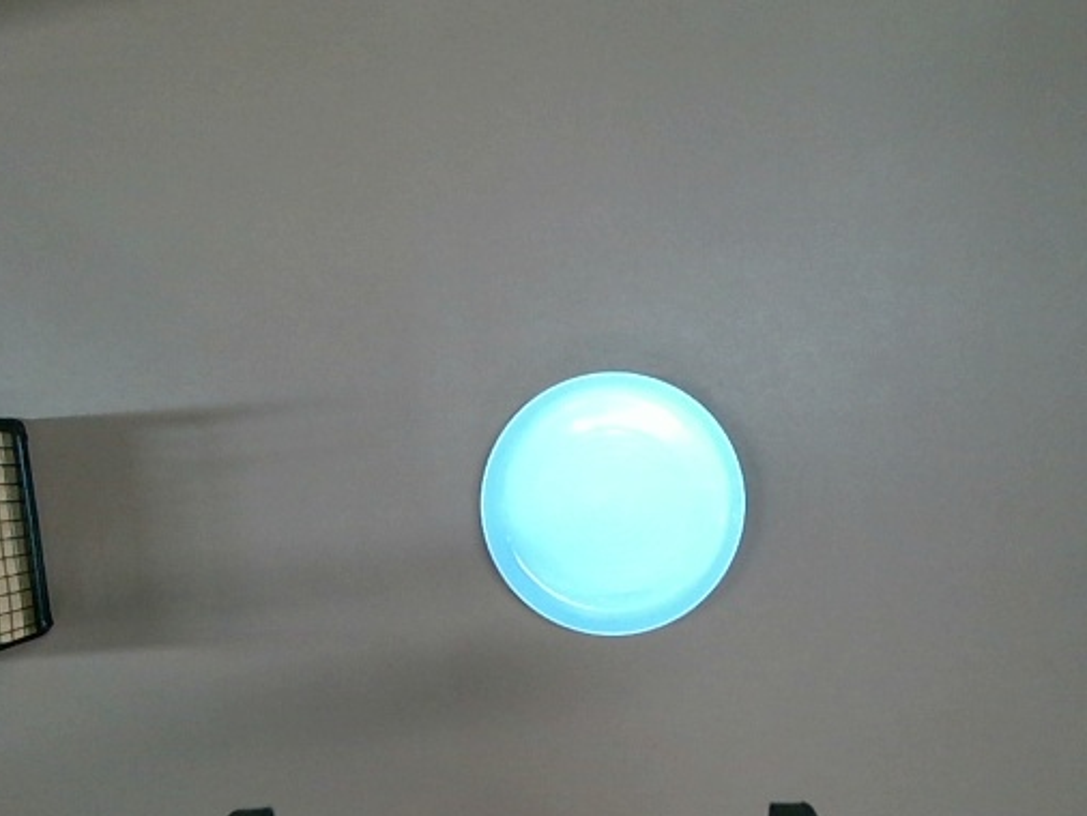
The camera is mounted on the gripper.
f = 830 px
Q: Please work out how wide the plate at (613, 488) is.
A. 187 millimetres
B. 285 millimetres
A: A
